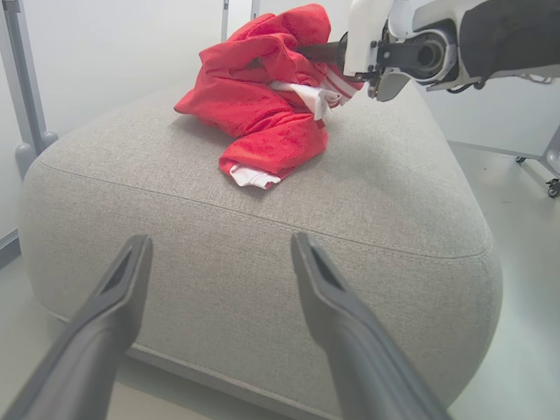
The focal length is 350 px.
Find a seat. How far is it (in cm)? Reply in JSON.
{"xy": [377, 189], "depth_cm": 34.6}
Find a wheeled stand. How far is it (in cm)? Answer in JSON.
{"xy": [556, 153], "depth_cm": 121.1}
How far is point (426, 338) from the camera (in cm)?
30.8
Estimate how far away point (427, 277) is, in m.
0.300
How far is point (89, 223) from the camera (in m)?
0.380
